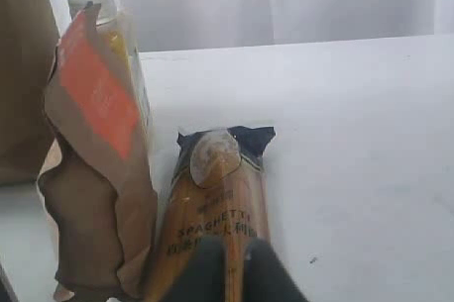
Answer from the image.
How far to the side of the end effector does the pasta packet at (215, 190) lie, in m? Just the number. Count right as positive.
-0.012
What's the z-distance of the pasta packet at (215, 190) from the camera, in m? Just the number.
0.377
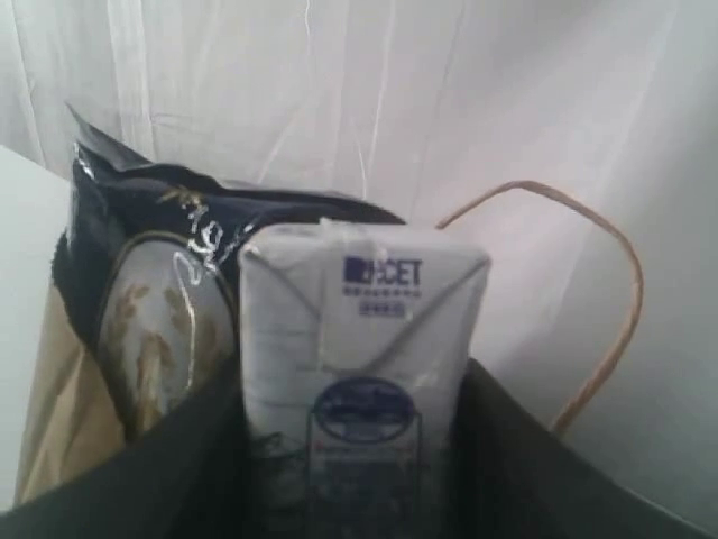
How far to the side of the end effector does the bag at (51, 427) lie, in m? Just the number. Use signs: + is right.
-0.080
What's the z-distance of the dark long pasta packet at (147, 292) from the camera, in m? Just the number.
0.129
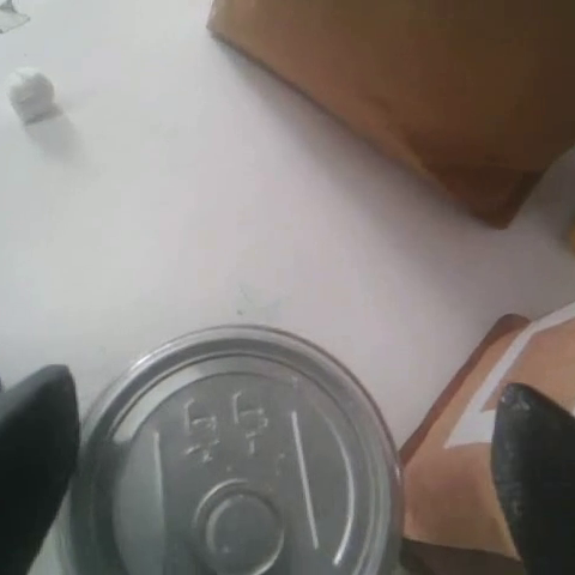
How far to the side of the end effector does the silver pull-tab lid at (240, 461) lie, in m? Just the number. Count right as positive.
-0.011
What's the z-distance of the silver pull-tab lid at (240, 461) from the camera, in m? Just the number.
0.127
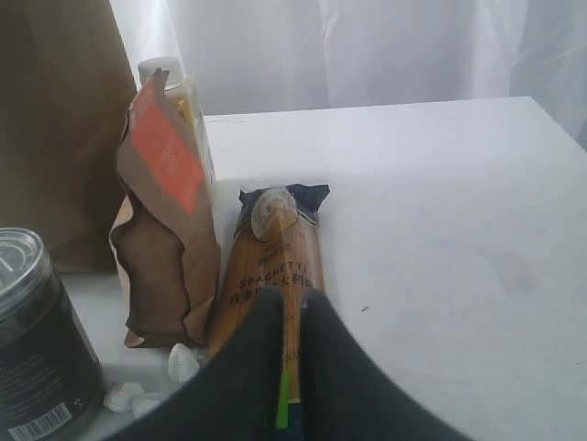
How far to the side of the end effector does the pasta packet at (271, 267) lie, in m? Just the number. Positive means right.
-0.014
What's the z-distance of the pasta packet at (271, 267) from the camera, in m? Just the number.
0.356
